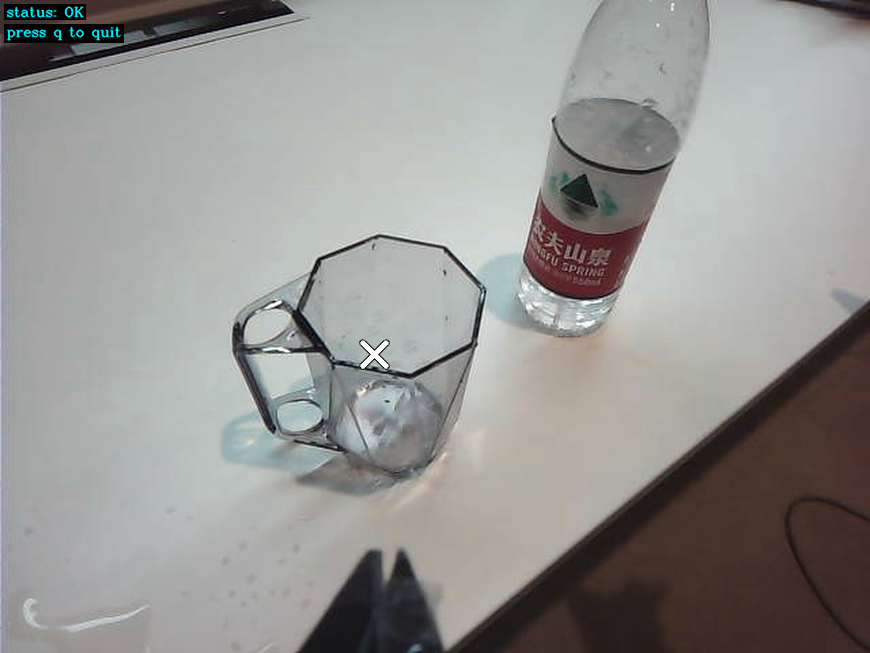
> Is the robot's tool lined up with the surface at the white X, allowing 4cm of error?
no
